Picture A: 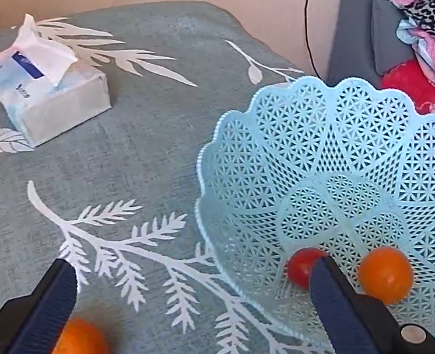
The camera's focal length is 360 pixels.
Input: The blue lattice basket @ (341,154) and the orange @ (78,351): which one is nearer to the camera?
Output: The orange.
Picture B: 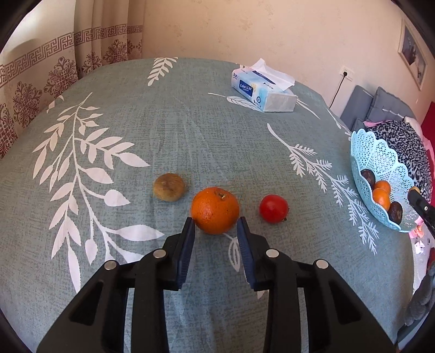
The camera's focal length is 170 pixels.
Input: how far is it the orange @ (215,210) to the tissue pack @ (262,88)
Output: 10 in.
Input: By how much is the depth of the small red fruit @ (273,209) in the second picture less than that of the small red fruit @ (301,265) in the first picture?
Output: 3 in.
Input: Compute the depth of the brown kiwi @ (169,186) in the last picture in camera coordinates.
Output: 5 in.
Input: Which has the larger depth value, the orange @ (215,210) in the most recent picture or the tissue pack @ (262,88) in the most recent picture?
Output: The tissue pack.
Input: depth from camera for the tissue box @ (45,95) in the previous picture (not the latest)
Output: 11 in.
